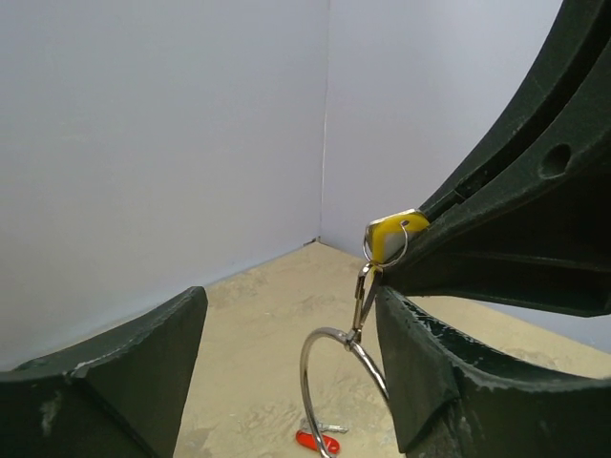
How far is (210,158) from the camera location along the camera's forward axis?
2.195 feet

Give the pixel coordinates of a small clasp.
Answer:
[365,301]

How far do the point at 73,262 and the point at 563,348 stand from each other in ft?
2.446

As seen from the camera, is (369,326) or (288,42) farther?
(288,42)

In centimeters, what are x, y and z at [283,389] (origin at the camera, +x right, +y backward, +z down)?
(-3.4, -46.5, 19.8)

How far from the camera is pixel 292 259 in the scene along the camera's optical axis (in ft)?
2.681

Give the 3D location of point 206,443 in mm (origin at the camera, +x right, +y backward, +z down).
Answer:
(-110, -392, 225)

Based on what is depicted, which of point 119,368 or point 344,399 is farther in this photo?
point 344,399

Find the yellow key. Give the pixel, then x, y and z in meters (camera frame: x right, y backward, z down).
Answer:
[393, 236], at (0.031, -0.136, 0.001)

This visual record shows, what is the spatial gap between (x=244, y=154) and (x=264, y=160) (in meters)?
0.054

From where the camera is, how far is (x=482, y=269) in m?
0.136

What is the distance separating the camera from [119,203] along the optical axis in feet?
1.880

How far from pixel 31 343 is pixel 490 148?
25.29 inches

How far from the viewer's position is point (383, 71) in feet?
2.403

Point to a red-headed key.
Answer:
(331, 446)

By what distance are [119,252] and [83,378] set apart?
1.939 ft

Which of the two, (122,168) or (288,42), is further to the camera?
(288,42)

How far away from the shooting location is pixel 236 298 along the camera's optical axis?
66.2 cm

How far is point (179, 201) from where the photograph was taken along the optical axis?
648 millimetres

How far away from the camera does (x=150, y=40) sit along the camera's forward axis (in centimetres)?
54.2

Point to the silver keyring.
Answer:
(323,374)
